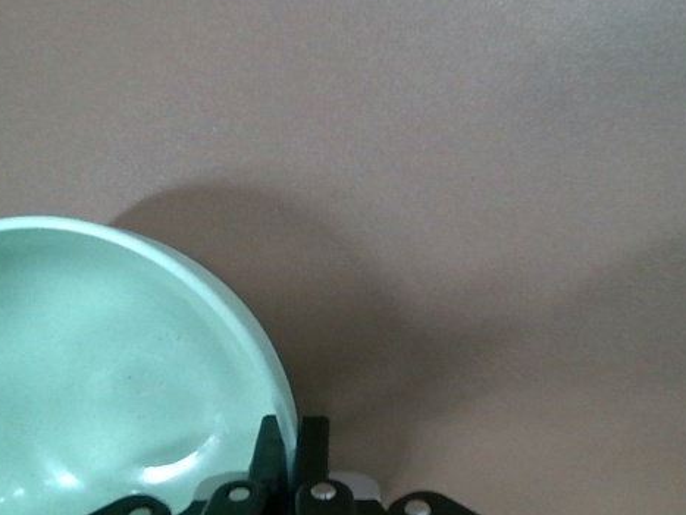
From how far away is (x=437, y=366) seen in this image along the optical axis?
7.41 inches

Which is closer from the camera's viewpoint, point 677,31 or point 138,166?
point 677,31

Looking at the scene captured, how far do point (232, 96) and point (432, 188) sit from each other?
7.1 centimetres

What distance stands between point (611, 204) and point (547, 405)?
2.64 inches

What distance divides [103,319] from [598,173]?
0.518ft

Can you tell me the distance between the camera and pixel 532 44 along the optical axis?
0.169 meters

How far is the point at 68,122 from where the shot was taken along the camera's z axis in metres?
0.192

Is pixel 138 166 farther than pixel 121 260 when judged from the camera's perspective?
Yes

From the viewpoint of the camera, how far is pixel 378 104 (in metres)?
0.178

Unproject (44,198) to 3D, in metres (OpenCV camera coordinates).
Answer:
(-0.105, -0.021, 0.198)

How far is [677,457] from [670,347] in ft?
0.119

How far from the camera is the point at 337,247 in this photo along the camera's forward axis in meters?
0.187

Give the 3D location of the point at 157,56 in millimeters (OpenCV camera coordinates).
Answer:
(-61, -67, 185)

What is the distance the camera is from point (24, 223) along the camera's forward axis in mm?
136

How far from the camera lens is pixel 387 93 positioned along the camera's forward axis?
0.177 m

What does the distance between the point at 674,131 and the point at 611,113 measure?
0.062 ft

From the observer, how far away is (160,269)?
16.1 centimetres

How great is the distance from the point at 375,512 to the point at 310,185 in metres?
0.102

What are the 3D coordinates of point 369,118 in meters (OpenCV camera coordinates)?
(0.008, -0.044, 0.179)

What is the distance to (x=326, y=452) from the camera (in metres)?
0.140
